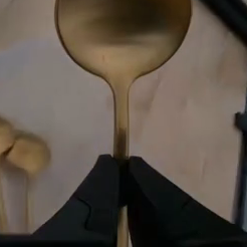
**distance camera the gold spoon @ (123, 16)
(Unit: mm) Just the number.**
106

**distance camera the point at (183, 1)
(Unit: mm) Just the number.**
107

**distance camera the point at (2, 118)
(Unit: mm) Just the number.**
249

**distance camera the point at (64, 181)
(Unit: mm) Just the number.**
268

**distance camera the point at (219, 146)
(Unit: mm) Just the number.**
420

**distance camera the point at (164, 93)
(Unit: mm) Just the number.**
390

